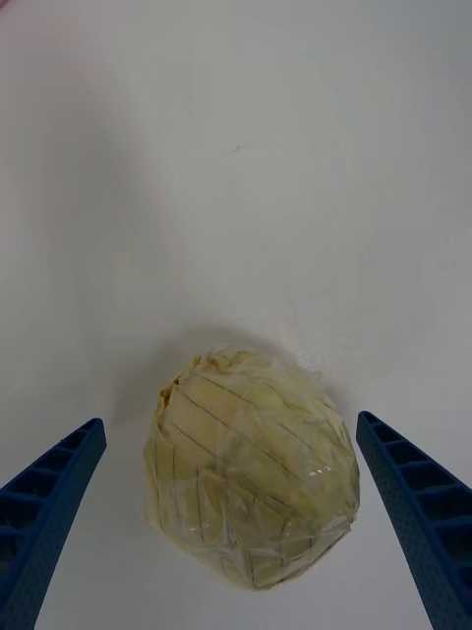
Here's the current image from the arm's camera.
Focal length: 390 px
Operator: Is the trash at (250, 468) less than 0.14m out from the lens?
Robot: Yep.
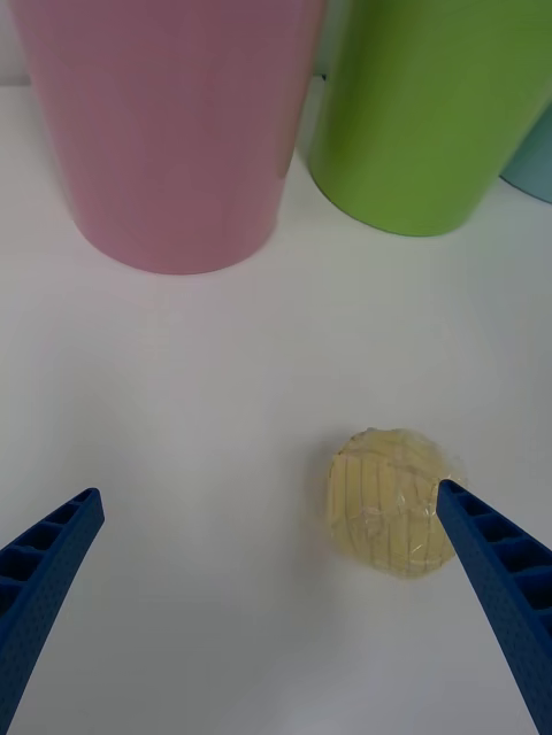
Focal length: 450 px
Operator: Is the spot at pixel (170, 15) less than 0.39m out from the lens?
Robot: Yep.
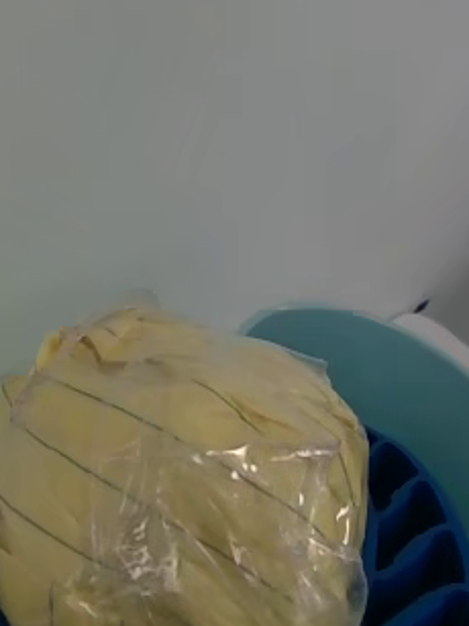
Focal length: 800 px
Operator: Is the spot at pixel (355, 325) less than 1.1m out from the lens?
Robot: Yep.
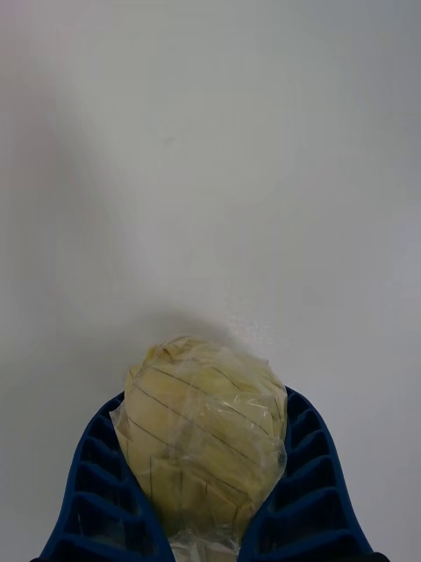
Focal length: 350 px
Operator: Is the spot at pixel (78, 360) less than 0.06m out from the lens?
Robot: Nope.
